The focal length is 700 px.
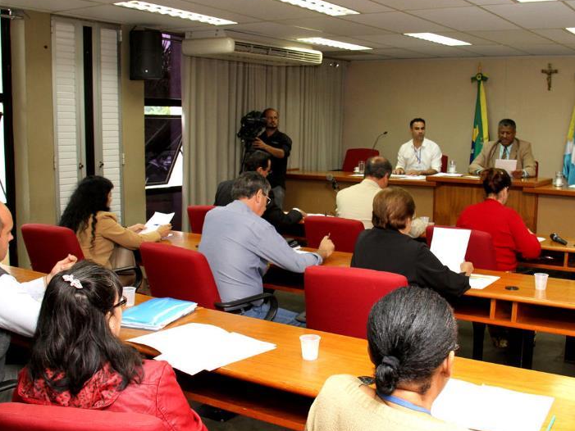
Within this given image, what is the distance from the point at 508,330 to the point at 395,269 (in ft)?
5.14

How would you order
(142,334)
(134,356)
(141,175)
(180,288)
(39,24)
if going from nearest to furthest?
1. (134,356)
2. (142,334)
3. (180,288)
4. (39,24)
5. (141,175)

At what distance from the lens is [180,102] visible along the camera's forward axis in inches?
332

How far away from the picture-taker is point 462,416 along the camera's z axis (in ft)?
6.26

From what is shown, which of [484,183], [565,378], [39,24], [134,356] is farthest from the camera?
[39,24]

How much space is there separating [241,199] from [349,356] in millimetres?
1680

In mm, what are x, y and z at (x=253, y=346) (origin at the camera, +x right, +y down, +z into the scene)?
(-122, 476, 2533)

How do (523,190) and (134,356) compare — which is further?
(523,190)

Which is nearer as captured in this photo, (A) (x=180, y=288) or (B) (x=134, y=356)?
(B) (x=134, y=356)

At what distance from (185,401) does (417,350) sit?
0.67m

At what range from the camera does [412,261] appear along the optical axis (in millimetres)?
3301

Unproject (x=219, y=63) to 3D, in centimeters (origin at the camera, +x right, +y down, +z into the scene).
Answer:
(-83, -185, 856)

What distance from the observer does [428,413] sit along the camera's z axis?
57.4 inches

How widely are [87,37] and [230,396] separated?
5409 millimetres

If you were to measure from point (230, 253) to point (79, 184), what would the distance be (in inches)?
51.9

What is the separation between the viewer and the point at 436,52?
30.7 feet

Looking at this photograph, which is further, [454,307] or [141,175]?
[141,175]

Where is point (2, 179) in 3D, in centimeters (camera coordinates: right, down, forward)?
(-267, -33, 664)

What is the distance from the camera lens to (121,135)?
739 centimetres

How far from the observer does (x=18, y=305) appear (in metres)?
2.35

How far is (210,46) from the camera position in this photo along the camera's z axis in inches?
298

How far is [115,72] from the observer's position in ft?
23.9

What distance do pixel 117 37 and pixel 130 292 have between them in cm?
479
